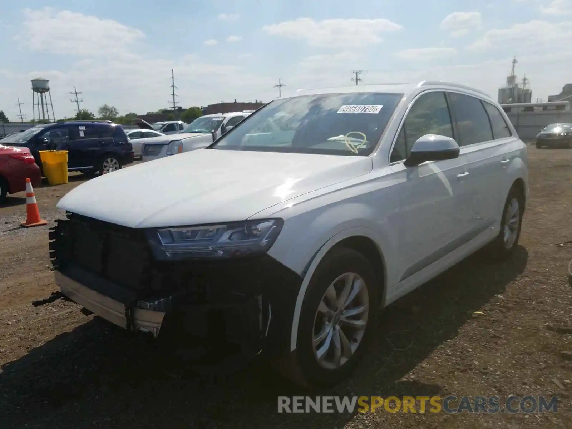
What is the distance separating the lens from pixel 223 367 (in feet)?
7.64

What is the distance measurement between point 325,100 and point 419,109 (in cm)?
75

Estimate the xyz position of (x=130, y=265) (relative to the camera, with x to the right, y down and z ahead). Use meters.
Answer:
(-0.81, 0.26, 2.54)

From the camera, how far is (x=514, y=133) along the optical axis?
217 inches

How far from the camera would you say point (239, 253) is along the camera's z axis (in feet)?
7.64

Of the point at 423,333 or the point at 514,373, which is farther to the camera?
the point at 423,333

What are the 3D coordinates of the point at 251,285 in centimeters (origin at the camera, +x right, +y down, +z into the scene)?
(-16, 34, 233)

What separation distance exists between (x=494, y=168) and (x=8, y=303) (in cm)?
459

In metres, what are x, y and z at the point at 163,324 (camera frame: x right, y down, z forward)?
(-0.58, 0.52, 2.31)

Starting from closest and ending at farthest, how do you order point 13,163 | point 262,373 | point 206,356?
point 206,356 → point 262,373 → point 13,163

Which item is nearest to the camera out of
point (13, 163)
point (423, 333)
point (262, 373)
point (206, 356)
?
point (206, 356)

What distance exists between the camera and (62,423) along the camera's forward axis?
103 inches

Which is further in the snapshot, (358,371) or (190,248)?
(358,371)

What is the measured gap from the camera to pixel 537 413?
269 cm

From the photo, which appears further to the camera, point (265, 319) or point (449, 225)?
point (449, 225)

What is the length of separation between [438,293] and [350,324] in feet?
5.83

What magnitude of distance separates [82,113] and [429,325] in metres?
80.2

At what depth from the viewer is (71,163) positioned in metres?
13.9

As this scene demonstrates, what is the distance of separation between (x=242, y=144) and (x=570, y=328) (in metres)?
2.90

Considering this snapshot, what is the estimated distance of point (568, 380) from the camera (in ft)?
9.84

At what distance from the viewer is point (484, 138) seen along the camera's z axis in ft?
15.3

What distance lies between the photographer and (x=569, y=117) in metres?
45.2

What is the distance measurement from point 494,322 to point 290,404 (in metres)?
1.93
